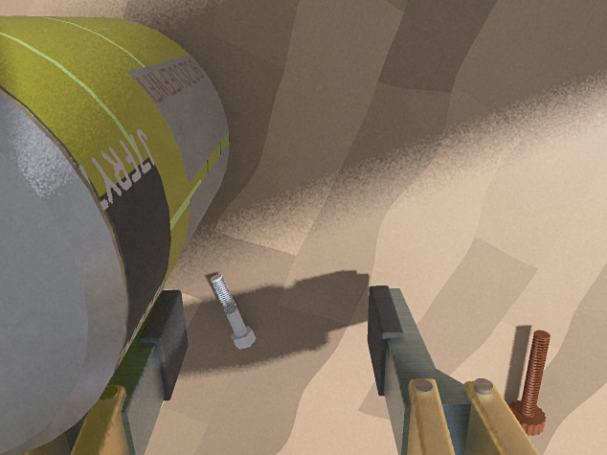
Operator: For this photo, is the can @ (90,204) or the bolt @ (233,314) closer to the camera? Reply in plain English.
Robot: That's the can.
Operator: the depth at the spot at (341,256)? Reply in plain English.
Robot: Roughly 19.0 cm from the viewpoint.
Operator: Measure the bolt @ (233,314) to the can @ (90,204), straight line. Reply in plain English.
Robot: It comes to 12.8 cm.
Operator: How far does the spot at (516,73) lie from the point of view of this shot? Reply in plain English.
Robot: Depth: 16.4 cm.
Operator: I'm checking: the spot at (497,343) further than 10 cm from the camera?
Robot: Yes.
Operator: How far is the spot at (415,130) from where the picture was taken? Reply in plain English.
Robot: Roughly 17.2 cm.
Operator: How far is the spot at (567,217) from me, looking through this camera? Reply in plain English.
Robot: Around 18.3 cm.
Operator: If I'm looking through this camera, how far away is the spot at (253,159)? Reply in plain English.
Robot: The camera is 17.7 cm from the spot at (253,159).
